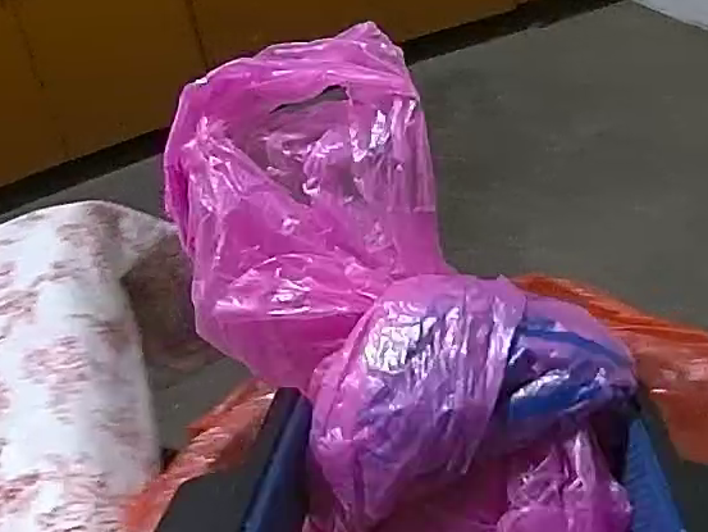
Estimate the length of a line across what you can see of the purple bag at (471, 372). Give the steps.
Real size ≈ 4.4 cm
Edge pixels: (311, 447), (591, 317)
Size in pixels = √((591 − 311)² + (447 − 317)²) = 309 px
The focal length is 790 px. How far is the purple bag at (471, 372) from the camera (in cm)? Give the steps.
Depth = focal length × real size ÷ size in pixels = 790 × 4.4 ÷ 309 = 11.2 cm
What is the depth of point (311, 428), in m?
0.108
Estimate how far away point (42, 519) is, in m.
0.302
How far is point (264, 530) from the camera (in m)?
0.086
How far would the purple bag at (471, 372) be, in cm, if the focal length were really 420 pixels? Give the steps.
Depth = focal length × real size ÷ size in pixels = 420 × 4.4 ÷ 309 = 6.0 cm
